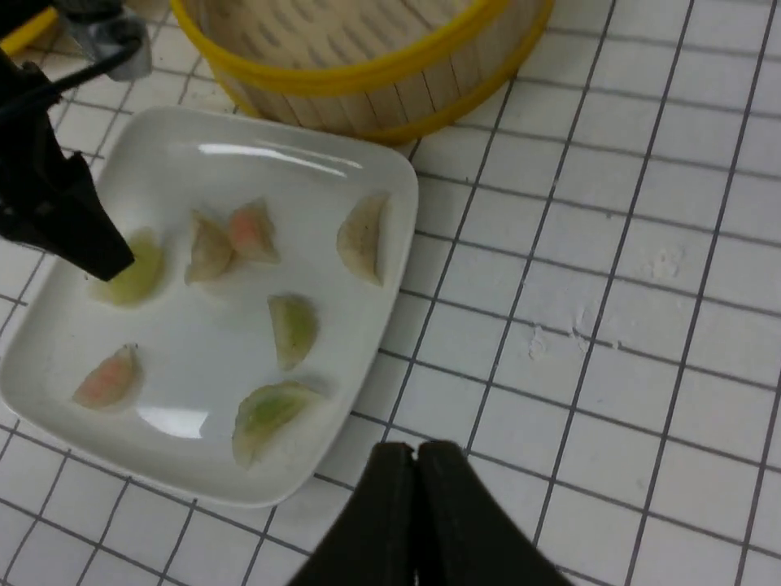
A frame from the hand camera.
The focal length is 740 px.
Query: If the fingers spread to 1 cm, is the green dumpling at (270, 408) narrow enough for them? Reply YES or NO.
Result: NO
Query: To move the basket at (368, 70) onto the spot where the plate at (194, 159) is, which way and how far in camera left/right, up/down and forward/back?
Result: 12.6 cm left, 3.3 cm down, 9.5 cm forward
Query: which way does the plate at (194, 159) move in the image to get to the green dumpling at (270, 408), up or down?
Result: Down
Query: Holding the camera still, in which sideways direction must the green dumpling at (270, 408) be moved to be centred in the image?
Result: Right
